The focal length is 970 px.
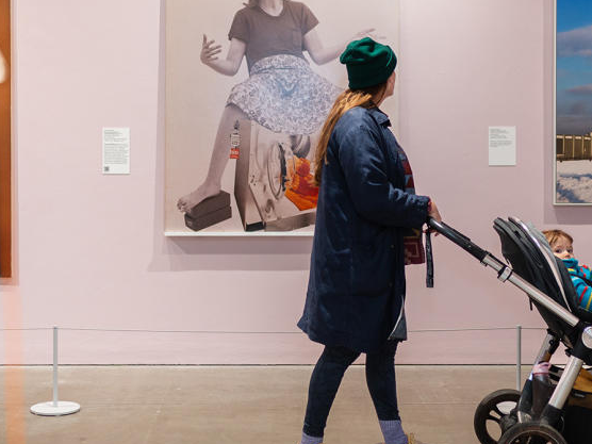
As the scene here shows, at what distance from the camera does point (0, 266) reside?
17.2 feet

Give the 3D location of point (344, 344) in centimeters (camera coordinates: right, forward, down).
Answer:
(16, 316, 40)

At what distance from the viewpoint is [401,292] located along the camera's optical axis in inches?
126

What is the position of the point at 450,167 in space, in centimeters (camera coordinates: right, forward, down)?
(82, 503, -29)

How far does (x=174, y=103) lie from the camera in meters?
5.08

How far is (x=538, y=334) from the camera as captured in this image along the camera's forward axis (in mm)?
5004

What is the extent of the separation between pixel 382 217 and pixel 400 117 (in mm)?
2042

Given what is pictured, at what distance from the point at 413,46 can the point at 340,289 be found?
2237mm

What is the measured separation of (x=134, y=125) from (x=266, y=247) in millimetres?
938

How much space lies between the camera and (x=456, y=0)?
4.98 metres

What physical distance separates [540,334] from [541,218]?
0.61 metres

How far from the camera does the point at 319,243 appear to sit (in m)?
3.21

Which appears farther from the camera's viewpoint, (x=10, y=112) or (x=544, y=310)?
(x=10, y=112)

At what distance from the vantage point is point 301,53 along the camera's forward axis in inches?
197

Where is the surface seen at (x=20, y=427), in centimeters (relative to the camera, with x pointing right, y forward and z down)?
(-110, 403, 83)

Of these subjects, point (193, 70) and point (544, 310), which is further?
point (193, 70)

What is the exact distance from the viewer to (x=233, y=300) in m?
5.17

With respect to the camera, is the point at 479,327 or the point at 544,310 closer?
the point at 544,310

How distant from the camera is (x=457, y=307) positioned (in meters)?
5.07

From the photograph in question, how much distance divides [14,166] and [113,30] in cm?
89

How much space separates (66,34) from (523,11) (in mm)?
2381
